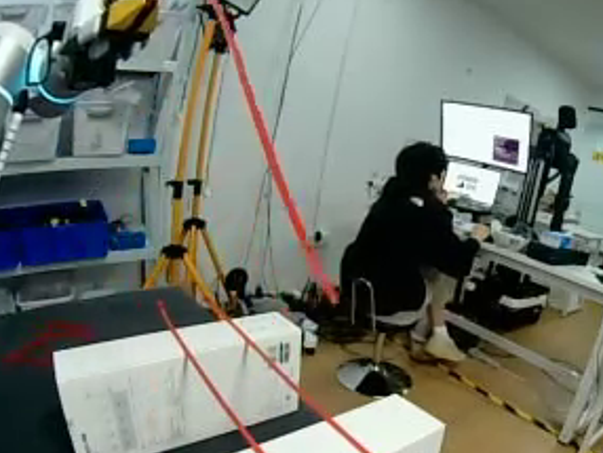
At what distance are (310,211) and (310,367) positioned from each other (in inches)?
48.42

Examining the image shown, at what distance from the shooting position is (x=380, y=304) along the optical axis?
183.5 cm

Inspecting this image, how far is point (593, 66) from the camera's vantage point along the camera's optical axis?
13.528ft

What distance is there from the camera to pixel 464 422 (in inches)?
68.36

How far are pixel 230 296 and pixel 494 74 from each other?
320.7 centimetres

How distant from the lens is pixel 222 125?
2620 mm

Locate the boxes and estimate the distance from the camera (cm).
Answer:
(173, 390), 42.0 cm

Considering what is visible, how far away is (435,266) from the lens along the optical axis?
1.852 metres

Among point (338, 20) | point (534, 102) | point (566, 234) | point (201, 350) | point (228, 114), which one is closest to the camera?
point (201, 350)

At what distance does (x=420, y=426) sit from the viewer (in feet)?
1.060

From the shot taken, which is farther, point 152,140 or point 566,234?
point 152,140

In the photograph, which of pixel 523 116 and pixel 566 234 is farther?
pixel 523 116

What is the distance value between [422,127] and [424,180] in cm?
173.8

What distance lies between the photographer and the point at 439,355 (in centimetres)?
215.7

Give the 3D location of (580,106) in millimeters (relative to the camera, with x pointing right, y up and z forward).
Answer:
(3623, 1843, 5085)

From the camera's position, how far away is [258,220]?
2.895 m

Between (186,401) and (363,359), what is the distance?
1979mm

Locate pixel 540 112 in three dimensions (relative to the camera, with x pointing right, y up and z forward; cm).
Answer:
(263.1, 143.8, 450.9)
